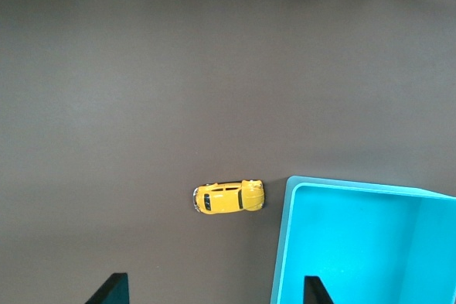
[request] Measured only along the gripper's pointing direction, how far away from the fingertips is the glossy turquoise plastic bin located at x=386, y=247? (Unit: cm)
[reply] 31.6
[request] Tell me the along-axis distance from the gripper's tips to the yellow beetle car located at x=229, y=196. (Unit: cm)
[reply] 28.5
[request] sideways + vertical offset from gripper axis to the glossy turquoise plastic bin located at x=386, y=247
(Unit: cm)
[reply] right by 26.0, down by 10.1
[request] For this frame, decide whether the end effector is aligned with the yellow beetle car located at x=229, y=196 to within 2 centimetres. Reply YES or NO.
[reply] YES
